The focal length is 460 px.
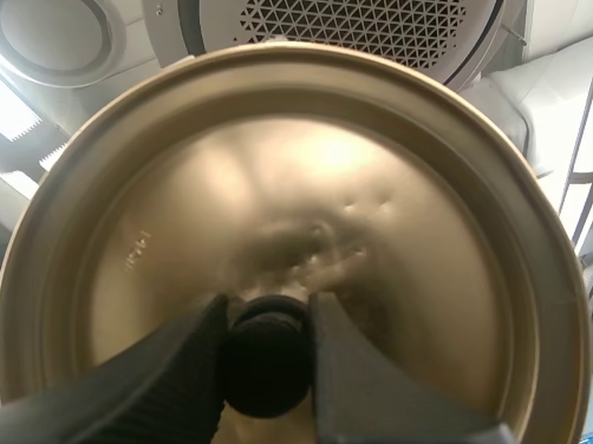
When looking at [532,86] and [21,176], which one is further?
[532,86]

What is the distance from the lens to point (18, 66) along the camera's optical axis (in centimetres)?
113.3

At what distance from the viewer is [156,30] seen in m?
0.78

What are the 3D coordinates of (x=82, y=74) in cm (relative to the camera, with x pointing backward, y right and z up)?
(-115.2, -53.7, 37.0)

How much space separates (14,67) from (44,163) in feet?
0.84

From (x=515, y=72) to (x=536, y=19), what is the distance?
203 mm

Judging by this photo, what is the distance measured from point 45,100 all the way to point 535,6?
1.63 meters

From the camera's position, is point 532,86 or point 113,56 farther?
point 532,86

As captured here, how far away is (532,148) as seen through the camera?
5.513 ft

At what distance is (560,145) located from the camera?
5.622 feet

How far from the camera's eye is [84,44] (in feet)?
3.62

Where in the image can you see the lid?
(404, 261)

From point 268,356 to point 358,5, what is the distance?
87.8 centimetres

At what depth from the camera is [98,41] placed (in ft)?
3.61

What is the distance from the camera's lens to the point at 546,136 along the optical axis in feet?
5.44

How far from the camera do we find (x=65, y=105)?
55.63 inches

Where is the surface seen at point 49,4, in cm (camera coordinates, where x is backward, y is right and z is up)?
(-104.4, -56.5, 49.9)
